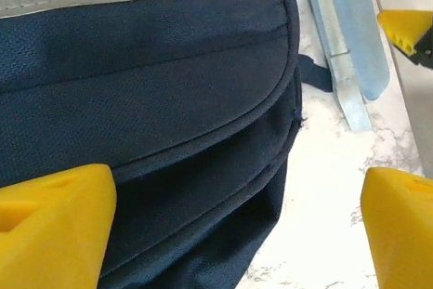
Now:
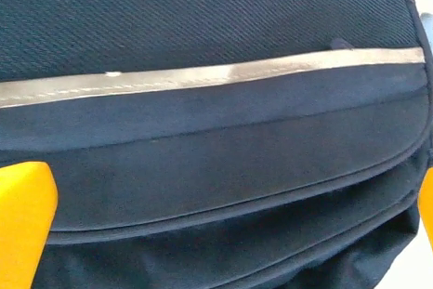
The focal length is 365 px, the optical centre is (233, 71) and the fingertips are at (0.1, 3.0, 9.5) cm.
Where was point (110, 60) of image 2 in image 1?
out of view
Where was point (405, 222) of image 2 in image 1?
[264, 205]
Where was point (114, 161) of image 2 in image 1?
out of view
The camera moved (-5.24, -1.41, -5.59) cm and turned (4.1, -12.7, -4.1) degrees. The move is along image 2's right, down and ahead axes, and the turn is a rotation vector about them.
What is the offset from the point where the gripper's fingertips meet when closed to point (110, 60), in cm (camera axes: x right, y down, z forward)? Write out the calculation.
Match in image 1: out of view, so can't triangulate
Estimated depth ≈ 14.3 cm
Right of the camera = (x - centre x) * depth / focal length = (110 - 233) * 14.3 / 365 = -4.8 cm
Down from the camera = (y - centre y) * depth / focal length = (60 - 71) * 14.3 / 365 = -0.4 cm
Offset = (right, down, depth) - fingertips = (-4.8, -0.4, 14.3) - (0.1, 3.0, 9.5) = (-4.9, -3.4, 4.8) cm
Between the fingers? no
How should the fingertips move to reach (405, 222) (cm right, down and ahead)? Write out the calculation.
Match in image 1: (264, 205)
Lens distortion: small
Corrected for the turn = (264, 205) rotated by (-4.1, 12.7, 4.1) degrees = (339, 247)
Parallax in x = 339 - 405 = -66 px
Pixels from centre = 339 - 233 = 106 px
Depth = (focal length * move right - pixels from centre * move ahead) / parallax = (365 * (-5.24) - 106 * (-5.59)) / (-66) = (-1912.6 - (-592.54)) / (-66) = -1320.06 / (-66) = 20.0 cm
Right of the camera = (x - centre x) * depth / focal length = (405 - 233) * 20.0 / 365 = 9.4 cm
Down from the camera = (y - centre y) * depth / focal length = (222 - 71) * 20.0 / 365 = 8.3 cm
Offset = (right, down, depth) - fingertips = (9.4, 8.3, 20.0) - (0.1, 3.0, 9.5) = (9.3, 5.3, 10.5) cm
Between the fingers? no
